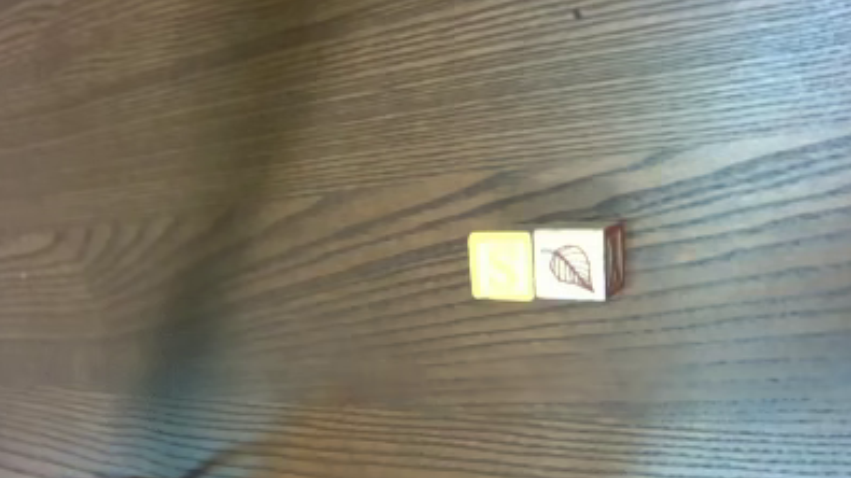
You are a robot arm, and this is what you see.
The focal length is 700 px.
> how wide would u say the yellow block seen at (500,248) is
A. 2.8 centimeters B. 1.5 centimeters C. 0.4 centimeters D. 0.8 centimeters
A
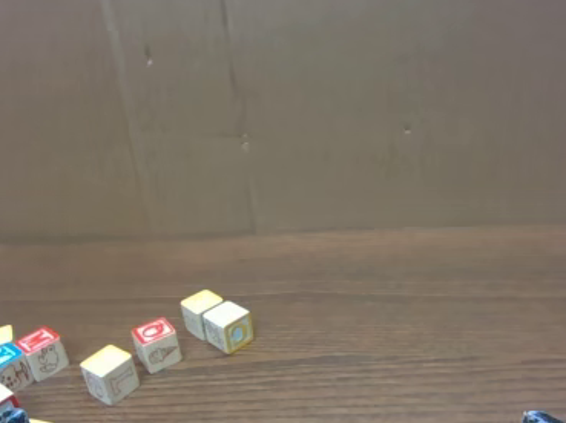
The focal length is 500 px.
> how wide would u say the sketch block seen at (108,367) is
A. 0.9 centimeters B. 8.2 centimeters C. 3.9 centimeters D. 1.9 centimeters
C
